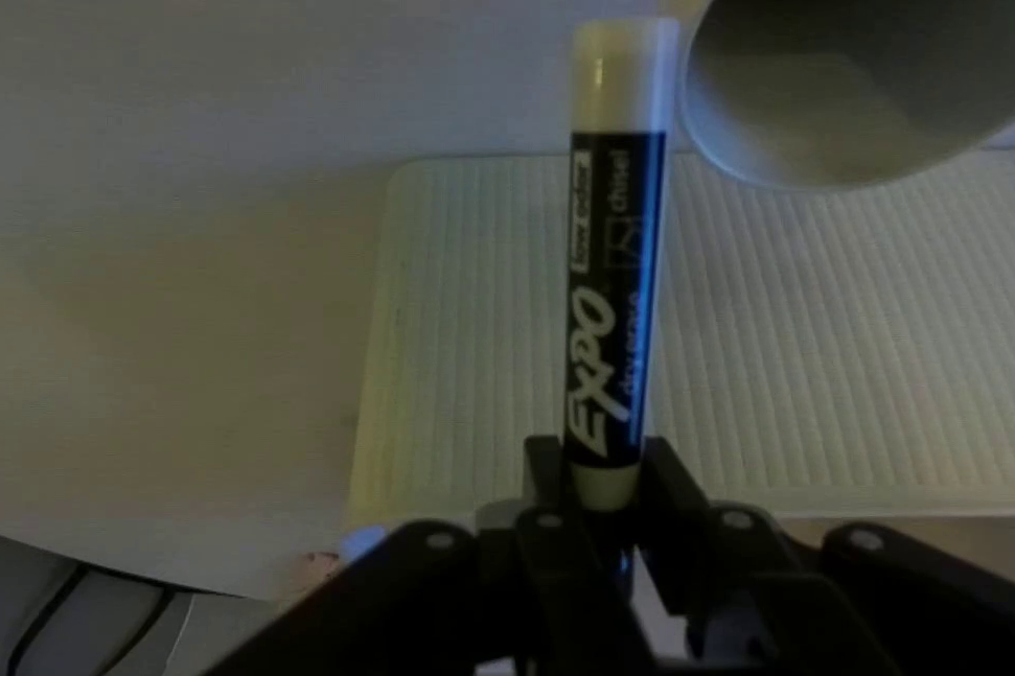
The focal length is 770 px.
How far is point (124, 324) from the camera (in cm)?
42.3
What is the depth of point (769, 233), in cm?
29.1
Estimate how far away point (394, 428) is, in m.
0.23
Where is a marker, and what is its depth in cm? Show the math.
Position in the image: (614, 260)
Edge pixels: (567, 261), (656, 266)
Size in the image = √((656 - 567)² + (266 - 261)²) = 89 px
Physical size ≈ 1.6 cm
Distance = focal length · physical size / size in the image = 770 · 1.6 / 89 = 13.8 cm
